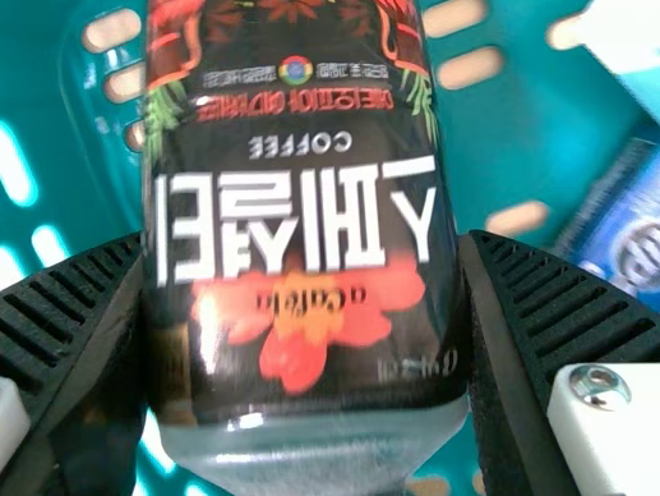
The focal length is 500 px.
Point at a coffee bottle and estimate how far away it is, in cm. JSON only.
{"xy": [292, 169], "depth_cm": 8.7}
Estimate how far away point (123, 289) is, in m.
0.10
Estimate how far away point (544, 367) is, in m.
0.07
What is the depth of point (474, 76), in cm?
16.3
